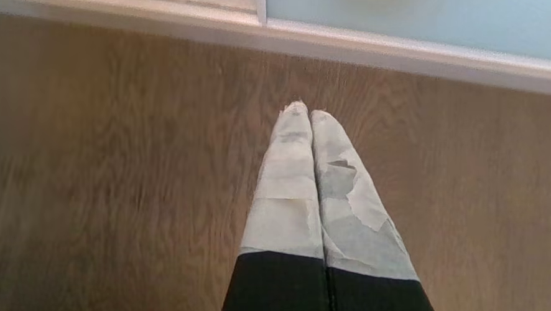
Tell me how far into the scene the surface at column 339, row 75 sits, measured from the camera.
670 mm.

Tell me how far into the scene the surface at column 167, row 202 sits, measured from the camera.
637 mm.

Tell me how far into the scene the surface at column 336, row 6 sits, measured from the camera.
531 mm.

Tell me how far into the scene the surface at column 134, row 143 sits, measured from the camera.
648 mm.

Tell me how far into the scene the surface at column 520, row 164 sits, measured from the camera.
660 mm.

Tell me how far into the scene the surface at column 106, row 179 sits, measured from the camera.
639 mm.

